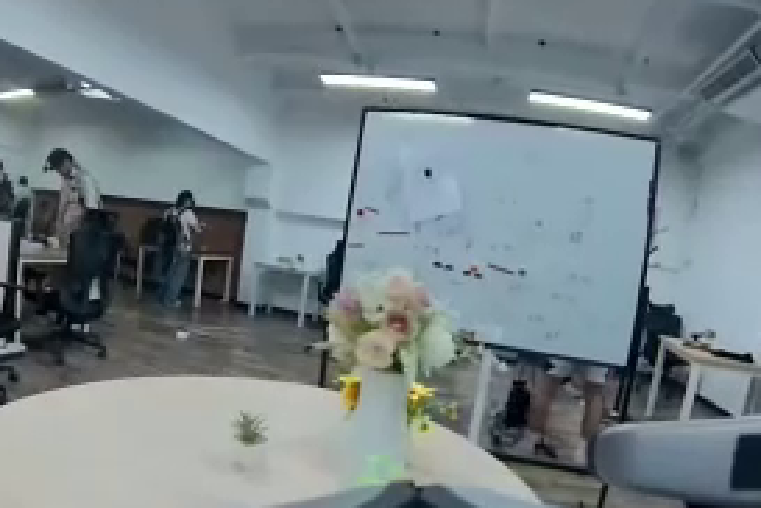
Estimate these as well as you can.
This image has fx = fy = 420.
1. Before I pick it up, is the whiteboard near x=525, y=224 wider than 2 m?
no
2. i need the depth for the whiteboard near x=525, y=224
I'd estimate 1.51 m.
